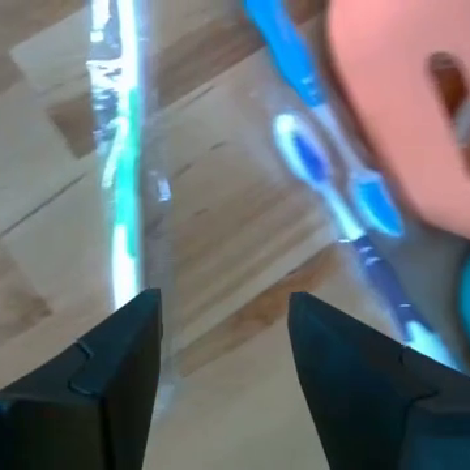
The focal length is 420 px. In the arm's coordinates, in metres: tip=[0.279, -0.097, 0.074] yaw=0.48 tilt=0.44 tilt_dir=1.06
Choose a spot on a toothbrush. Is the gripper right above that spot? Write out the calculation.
Toothbrush: pixel (299, 64)
Going straight down, the gripper lands at: (150, 268)
Offset right in the picture ≈ 0.059 m
Offset up in the picture ≈ 0.082 m
Picture right, in the arm's axes = (cos(yaw), sin(yaw)) = (cos(0.48), sin(0.48)) = (0.887, 0.462)
Picture up, in the arm's axes = (-sin(yaw), cos(yaw)) = (-0.462, 0.887)
Move = offset right · picture right + offset up · picture up = 0.059 · (0.887, 0.462) + 0.082 · (-0.462, 0.887) = (0.014, 0.100) m
Target = tip + move = (0.279, -0.097) + (0.014, 0.100) = (0.293, 0.003) m
Distance to move = √(0.014² + 0.100²) = 0.101 m
Lined up (within 0.02 m)? 0.101 ≥ 0.02, so no
